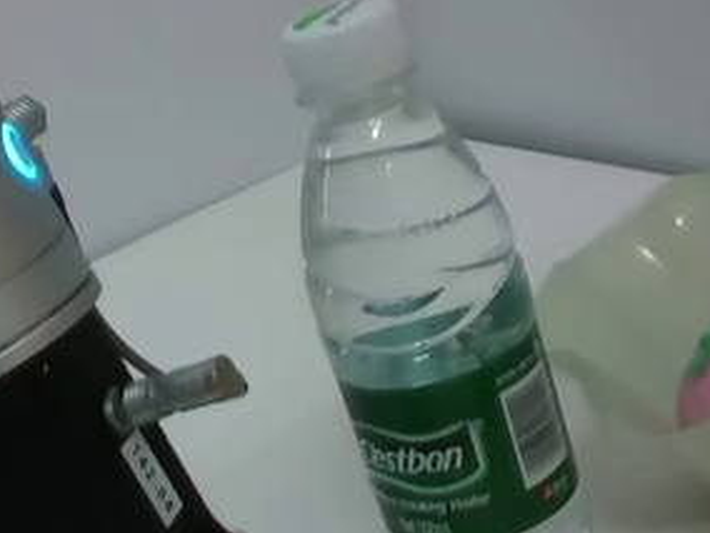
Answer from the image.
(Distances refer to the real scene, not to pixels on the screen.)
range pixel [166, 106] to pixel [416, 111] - 490mm
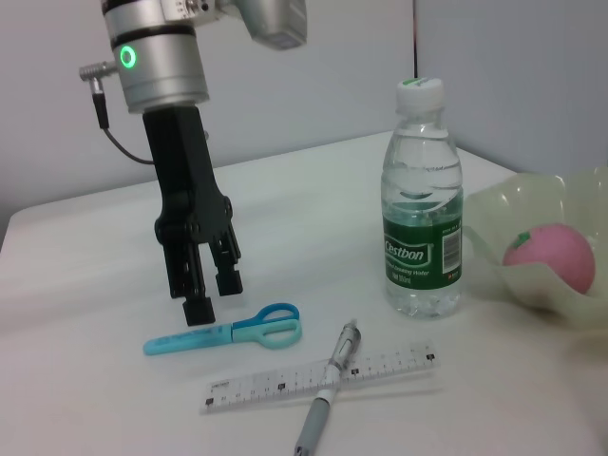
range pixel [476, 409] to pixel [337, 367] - 92mm
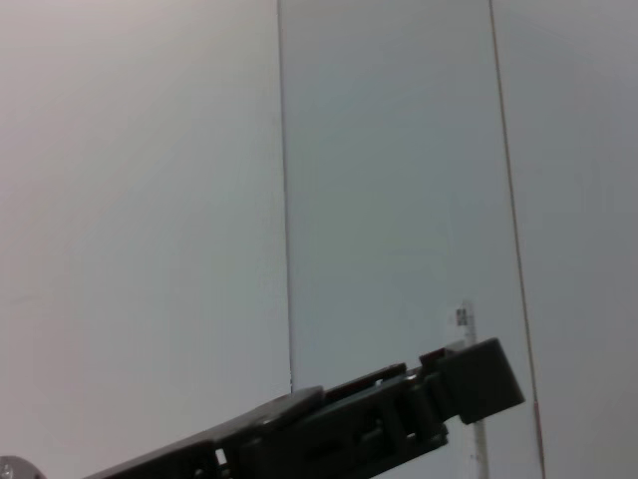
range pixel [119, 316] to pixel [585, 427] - 512mm
